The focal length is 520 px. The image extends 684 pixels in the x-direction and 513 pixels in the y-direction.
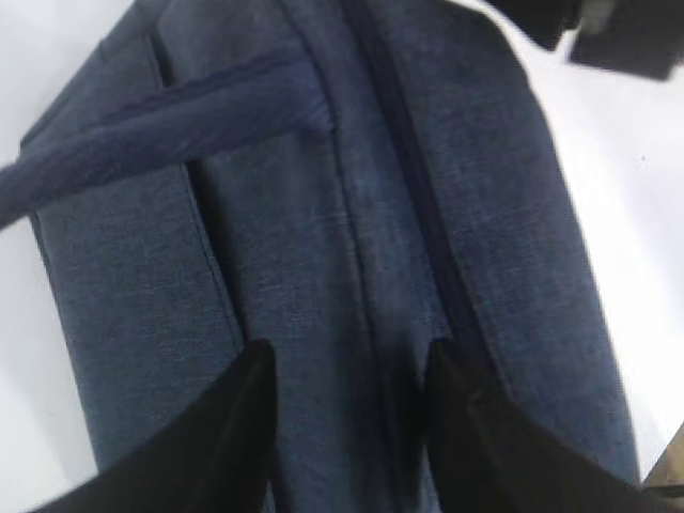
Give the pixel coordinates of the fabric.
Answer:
(322, 246)

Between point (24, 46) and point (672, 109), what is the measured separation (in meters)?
0.577

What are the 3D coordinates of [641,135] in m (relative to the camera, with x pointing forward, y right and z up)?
(0.514, 0.290, 0.101)

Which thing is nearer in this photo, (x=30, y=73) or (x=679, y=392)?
(x=30, y=73)

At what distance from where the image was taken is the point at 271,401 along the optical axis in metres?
0.108

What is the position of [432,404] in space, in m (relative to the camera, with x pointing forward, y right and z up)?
(0.109, 0.019, -0.034)

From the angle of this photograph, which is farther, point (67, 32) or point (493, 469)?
point (67, 32)

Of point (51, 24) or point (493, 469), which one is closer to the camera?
point (493, 469)

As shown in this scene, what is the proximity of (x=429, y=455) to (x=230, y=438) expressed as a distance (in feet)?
0.163

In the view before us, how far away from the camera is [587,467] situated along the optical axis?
71 millimetres

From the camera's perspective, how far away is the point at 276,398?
0.371 ft

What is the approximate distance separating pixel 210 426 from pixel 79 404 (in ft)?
0.643

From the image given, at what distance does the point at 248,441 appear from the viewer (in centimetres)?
9.0

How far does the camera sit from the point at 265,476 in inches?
4.14

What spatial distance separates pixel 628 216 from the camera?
1.596ft

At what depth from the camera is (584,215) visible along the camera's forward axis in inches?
17.81

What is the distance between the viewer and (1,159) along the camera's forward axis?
23.8 centimetres

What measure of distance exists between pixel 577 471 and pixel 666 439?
48.7 cm
